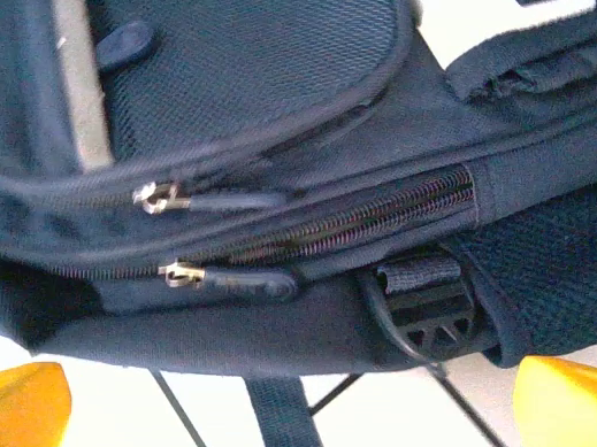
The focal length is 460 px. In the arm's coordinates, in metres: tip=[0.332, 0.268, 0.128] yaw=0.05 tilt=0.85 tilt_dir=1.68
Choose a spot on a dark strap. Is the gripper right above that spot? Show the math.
Dark strap: pixel (286, 430)
Where the gripper would land: (306, 393)
Offset right in the image ≈ -0.009 m
Offset up in the image ≈ -0.015 m
Image right, in the arm's axes = (cos(yaw), sin(yaw)) = (cos(0.05), sin(0.05)) = (0.999, 0.050)
Image up, in the arm's axes = (-sin(yaw), cos(yaw)) = (-0.050, 0.999)
Move = offset right × image right + offset up × image up = -0.009 × (0.999, 0.050) + (-0.015) × (-0.050, 0.999) = (-0.008, -0.015) m
New position = tip + move = (0.332, 0.268) + (-0.008, -0.015) = (0.324, 0.253) m
Distance to move = √((-0.008)² + (-0.015)²) = 0.017 m
Lined up (within 0.02 m)? 0.017 < 0.02, so yes
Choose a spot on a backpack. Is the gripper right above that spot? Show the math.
Backpack: pixel (246, 74)
Where the gripper would land: (306, 393)
Offset right in the image ≈ -0.013 m
Offset up in the image ≈ 0.093 m
Image right, in the arm's axes = (cos(yaw), sin(yaw)) = (cos(0.05), sin(0.05)) = (0.999, 0.050)
Image up, in the arm's axes = (-sin(yaw), cos(yaw)) = (-0.050, 0.999)
Move = offset right × image right + offset up × image up = -0.013 × (0.999, 0.050) + 0.093 × (-0.050, 0.999) = (-0.018, 0.092) m
New position = tip + move = (0.332, 0.268) + (-0.018, 0.092) = (0.314, 0.360) m
Distance to move = √((-0.018)² + 0.092²) = 0.094 m
Lined up (within 0.02 m)? 0.094 ≥ 0.02, so no
